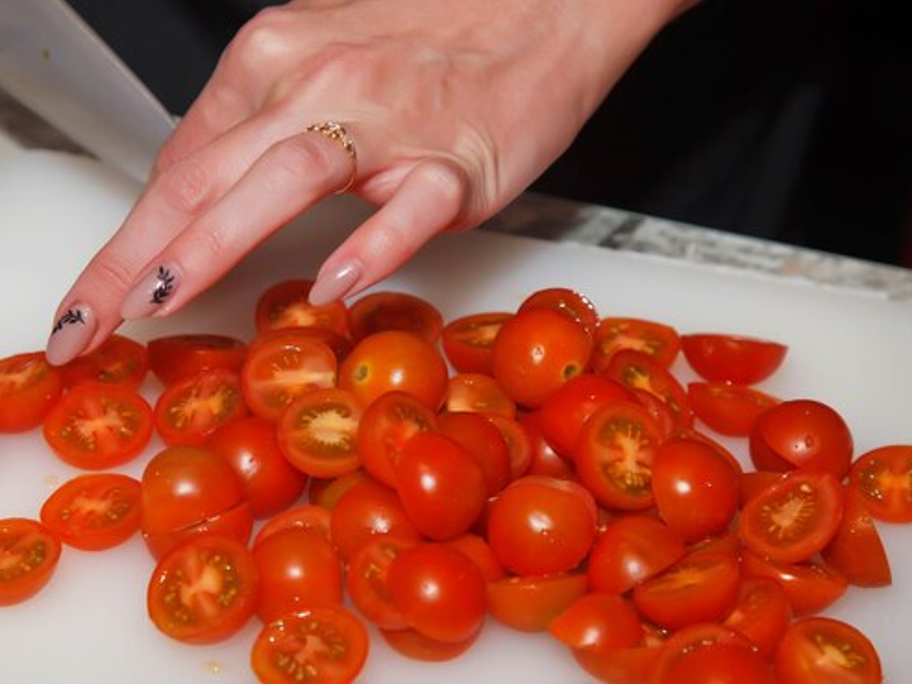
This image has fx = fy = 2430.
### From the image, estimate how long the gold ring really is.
1.7 cm

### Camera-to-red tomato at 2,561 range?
60.9 cm

